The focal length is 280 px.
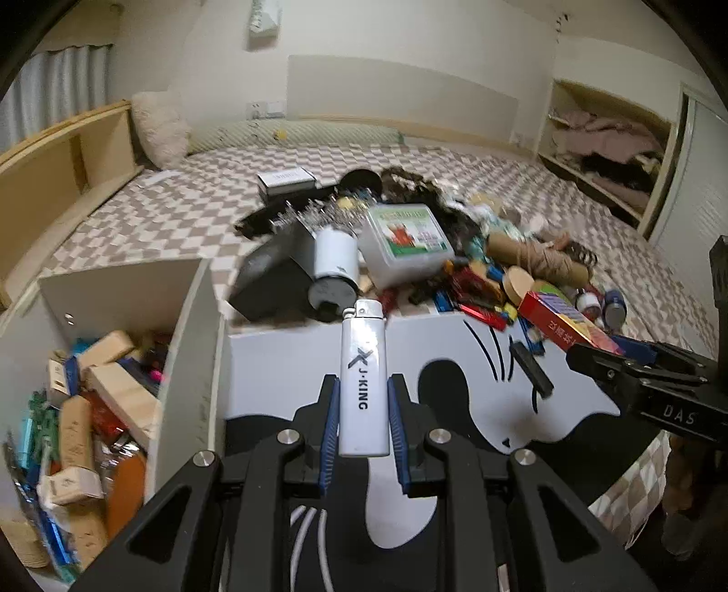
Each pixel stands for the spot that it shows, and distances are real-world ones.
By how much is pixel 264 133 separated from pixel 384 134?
0.49 meters

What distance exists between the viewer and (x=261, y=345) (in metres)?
0.30

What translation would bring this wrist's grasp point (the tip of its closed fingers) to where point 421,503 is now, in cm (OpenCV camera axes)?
(4.9, 12.1, 5.5)

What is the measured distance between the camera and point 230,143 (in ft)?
2.82

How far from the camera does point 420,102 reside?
1001 mm

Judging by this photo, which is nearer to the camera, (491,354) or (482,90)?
(491,354)

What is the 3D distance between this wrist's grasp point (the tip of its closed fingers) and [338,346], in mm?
176

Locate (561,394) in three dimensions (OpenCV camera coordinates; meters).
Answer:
(0.245, 0.100, 0.268)

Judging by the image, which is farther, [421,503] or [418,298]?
[418,298]

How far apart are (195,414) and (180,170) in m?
0.92

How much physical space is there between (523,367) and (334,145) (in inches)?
38.99

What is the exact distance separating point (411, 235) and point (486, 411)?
0.22 meters

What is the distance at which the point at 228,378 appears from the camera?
0.834ft

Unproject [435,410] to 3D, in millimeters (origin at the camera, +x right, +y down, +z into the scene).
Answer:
(72, 95, 253)

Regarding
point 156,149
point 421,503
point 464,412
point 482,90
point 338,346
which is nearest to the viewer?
point 421,503

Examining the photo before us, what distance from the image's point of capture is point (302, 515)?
0.567 ft

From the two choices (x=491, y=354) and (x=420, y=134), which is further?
(x=420, y=134)

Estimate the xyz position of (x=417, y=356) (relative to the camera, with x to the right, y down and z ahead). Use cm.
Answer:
(6.2, 4.8, 30.2)

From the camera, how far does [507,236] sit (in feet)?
1.30

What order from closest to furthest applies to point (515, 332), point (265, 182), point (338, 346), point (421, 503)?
point (421, 503) < point (338, 346) < point (515, 332) < point (265, 182)

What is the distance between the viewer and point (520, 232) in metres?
0.47

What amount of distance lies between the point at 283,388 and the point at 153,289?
165mm

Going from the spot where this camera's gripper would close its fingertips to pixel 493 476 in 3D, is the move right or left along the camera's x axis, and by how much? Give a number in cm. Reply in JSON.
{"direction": "right", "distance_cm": 3.7}

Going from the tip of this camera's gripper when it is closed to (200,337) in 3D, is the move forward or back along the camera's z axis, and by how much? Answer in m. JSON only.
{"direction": "forward", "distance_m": 0.057}

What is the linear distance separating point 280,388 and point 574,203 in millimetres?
1237

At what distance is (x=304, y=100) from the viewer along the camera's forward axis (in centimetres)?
91.8

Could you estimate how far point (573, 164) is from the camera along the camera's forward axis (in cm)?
102.5
